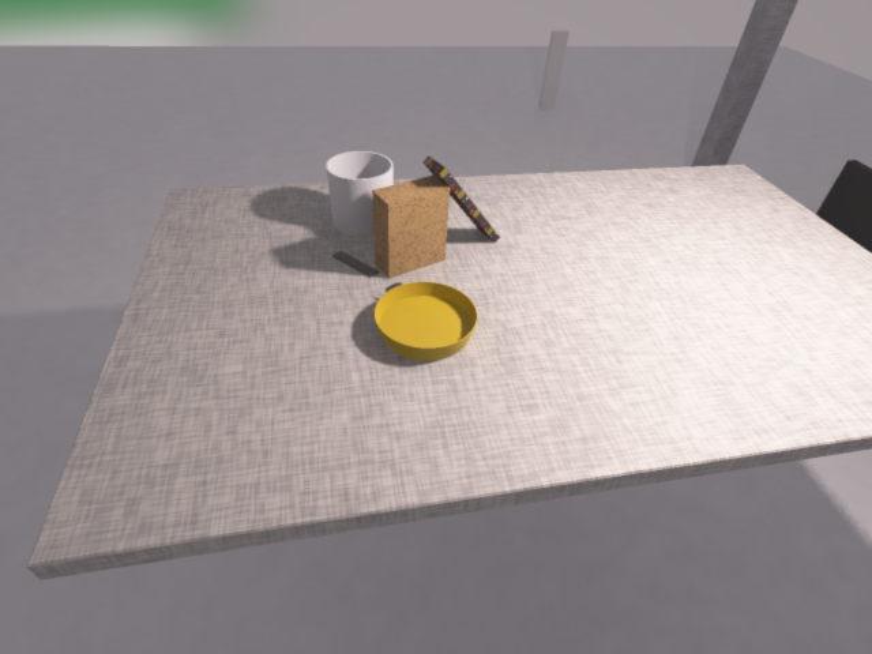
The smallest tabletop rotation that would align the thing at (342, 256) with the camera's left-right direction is 39°.
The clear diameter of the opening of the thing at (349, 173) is 9.8 centimeters.
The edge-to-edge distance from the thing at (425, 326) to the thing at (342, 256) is 7.2 centimeters.
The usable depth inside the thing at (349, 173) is 9.6 centimeters.
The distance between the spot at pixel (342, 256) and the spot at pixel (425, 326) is 20.4 centimeters.
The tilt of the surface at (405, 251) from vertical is 0°.
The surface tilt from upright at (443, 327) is 90°.
